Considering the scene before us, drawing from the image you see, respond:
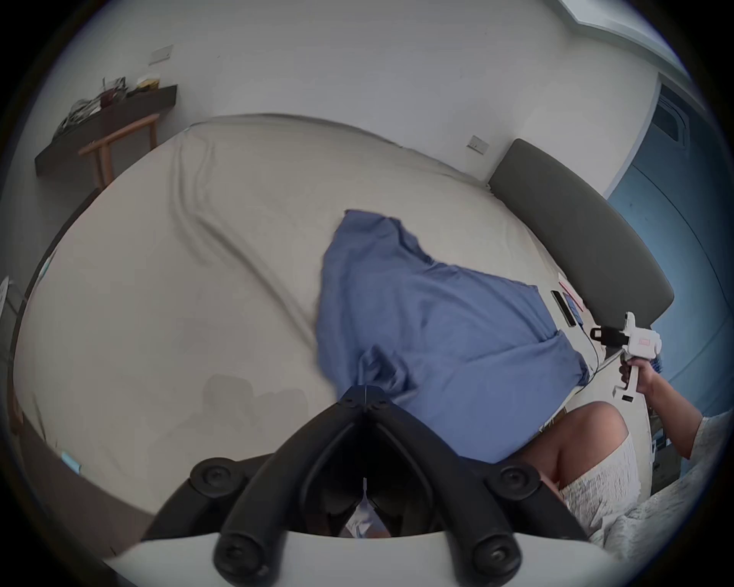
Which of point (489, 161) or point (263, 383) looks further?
point (489, 161)

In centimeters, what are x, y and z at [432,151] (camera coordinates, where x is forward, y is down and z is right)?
(123.0, -97.0, 44.3)

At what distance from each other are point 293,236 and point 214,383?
0.849 ft

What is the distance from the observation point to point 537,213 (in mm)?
1030

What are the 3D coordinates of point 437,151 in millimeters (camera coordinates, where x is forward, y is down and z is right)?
(1232, -977, 480)

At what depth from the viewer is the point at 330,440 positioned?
0.063m

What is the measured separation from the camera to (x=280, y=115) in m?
0.909

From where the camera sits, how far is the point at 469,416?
0.244m

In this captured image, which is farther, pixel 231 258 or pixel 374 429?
pixel 231 258

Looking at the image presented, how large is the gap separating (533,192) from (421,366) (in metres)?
1.476

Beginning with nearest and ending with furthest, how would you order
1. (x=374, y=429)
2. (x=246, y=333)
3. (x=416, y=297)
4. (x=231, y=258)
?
(x=374, y=429), (x=246, y=333), (x=231, y=258), (x=416, y=297)

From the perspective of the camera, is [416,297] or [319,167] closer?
[416,297]

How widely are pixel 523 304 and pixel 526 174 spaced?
48.23 inches

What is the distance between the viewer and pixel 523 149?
3.421ft

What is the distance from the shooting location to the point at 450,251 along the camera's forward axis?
50.1 centimetres

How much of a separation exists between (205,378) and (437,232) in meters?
0.564

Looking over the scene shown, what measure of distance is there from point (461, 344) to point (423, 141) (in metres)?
1.395

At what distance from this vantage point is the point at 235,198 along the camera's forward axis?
363mm

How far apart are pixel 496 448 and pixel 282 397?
29.1 cm

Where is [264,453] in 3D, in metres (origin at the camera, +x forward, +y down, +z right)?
(0.159, 0.155, -0.099)

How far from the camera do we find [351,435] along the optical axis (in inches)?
2.84

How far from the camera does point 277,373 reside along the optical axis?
0.214 meters

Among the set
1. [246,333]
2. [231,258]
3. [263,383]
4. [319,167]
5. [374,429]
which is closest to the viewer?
[374,429]
